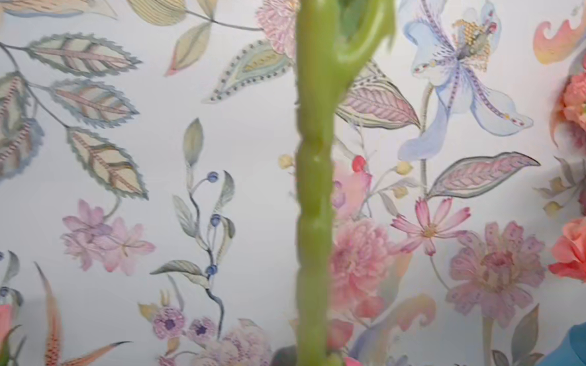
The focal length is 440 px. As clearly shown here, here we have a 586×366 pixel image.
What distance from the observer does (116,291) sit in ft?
1.721

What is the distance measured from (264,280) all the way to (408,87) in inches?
11.00

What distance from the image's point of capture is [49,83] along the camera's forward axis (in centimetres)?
45.0

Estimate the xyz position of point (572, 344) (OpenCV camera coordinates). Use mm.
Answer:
(296, 156, 481)

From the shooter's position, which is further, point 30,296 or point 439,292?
point 439,292

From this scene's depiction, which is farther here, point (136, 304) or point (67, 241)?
point (136, 304)

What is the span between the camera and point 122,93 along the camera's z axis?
1.528 feet

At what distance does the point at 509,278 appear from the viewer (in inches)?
24.48

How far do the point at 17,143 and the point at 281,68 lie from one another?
0.914 feet

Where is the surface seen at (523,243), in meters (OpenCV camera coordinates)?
(0.316, 0.074, 0.611)

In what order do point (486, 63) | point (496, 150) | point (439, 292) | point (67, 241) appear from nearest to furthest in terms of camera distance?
point (67, 241), point (486, 63), point (496, 150), point (439, 292)

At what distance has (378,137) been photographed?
0.534m

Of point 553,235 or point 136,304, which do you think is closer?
point 136,304

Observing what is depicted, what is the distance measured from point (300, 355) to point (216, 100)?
428 mm

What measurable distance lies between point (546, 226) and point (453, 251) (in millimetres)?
141

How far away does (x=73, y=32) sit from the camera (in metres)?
0.440

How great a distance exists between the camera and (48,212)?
0.486m

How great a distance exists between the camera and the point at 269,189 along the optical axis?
0.525m

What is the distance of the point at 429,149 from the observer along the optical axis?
0.550m

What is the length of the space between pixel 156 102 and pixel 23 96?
12.6 cm

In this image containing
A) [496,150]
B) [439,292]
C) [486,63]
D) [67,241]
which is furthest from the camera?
[439,292]

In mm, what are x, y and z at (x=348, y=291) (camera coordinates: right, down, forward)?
(72, 124, 581)

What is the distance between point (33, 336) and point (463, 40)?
1.915 ft
